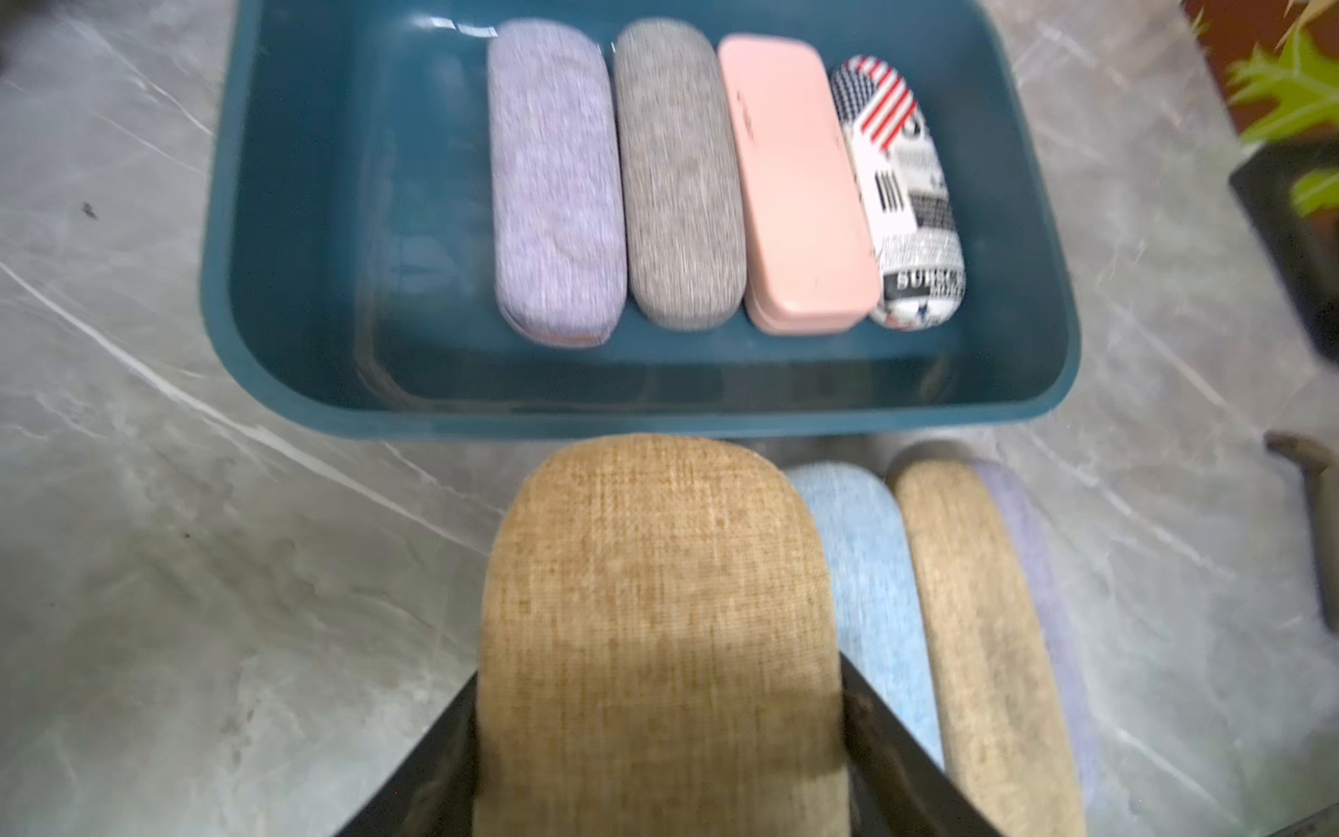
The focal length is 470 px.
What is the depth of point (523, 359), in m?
0.229
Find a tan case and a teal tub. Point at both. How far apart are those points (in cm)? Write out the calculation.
Tan case: at (657, 594), depth ~ 7.4 cm
Teal tub: at (346, 238), depth ~ 21.6 cm
Offset across the image ~ 17.8 cm
Depth offset = 21.6 - 7.4 = 14.2 cm
Total distance = sqrt(offset across the image**2 + depth offset**2) = sqrt(17.8**2 + 14.2**2) = 22.8 cm
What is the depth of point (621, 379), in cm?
23.8
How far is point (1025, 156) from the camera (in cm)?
24.3
